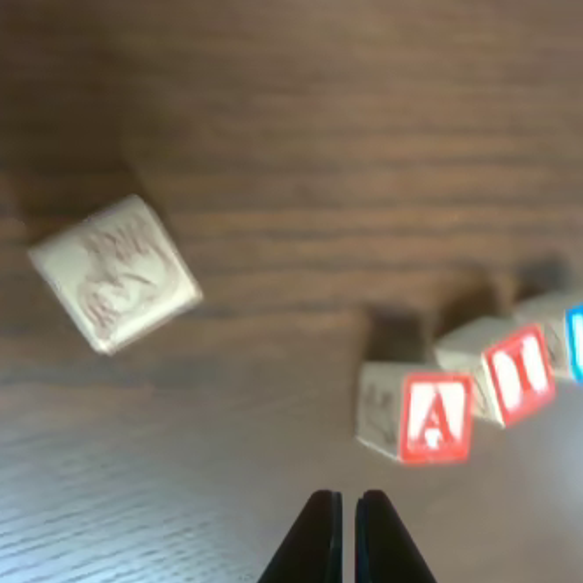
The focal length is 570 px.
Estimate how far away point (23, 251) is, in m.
0.160
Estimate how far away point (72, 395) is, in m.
0.169
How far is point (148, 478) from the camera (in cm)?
18.1
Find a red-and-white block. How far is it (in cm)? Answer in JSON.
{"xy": [417, 397], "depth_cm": 19.1}
